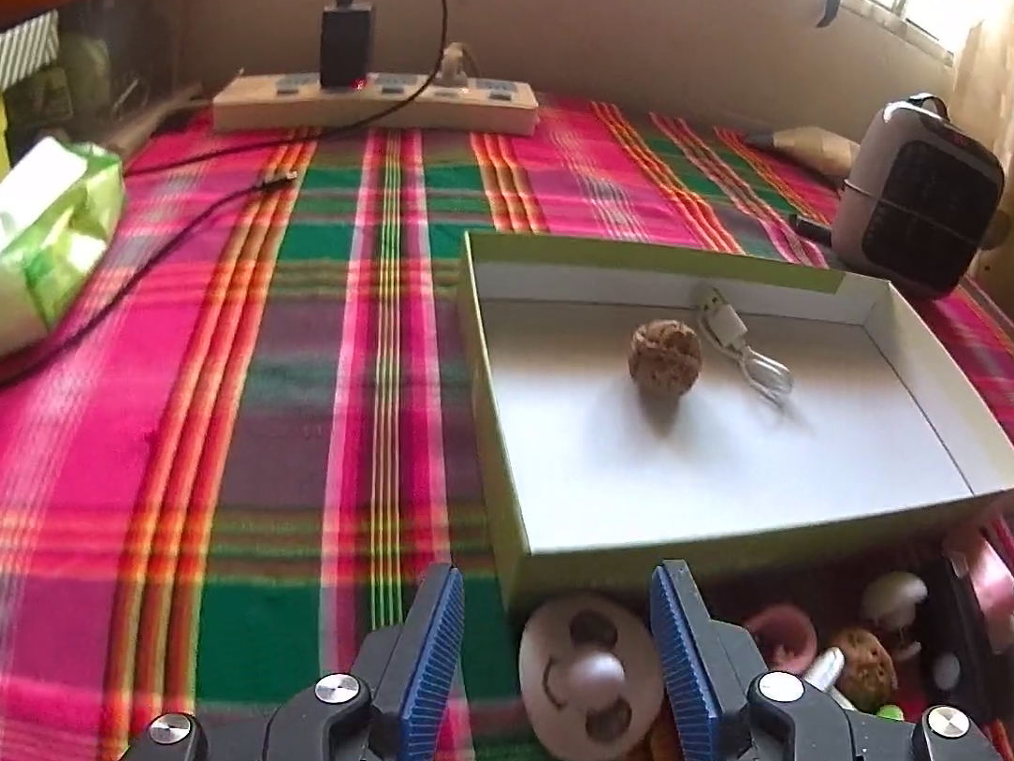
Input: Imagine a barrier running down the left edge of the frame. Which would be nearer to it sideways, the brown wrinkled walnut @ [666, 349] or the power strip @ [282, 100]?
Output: the power strip
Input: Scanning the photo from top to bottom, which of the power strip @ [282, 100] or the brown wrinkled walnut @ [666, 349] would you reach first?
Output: the power strip
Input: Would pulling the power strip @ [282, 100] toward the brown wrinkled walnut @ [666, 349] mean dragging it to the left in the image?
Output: no
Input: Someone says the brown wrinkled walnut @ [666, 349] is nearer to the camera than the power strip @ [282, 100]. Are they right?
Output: yes
